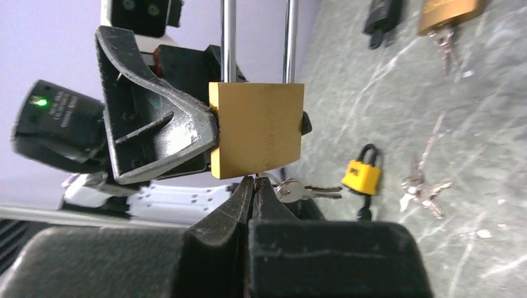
To be placed on the yellow padlock seen at (363, 173), does the brass padlock seen at (440, 17) have to go down or up in the frame?
A) up
B) down
B
With the gripper camera view in mind, would the yellow padlock seen at (363, 173) be wider than 2 cm?
A) No
B) Yes
B
The black padlock seen at (383, 20) is the goal: which vertical direction on screen gets the yellow padlock seen at (363, 173) there?
A) up
B) down
A
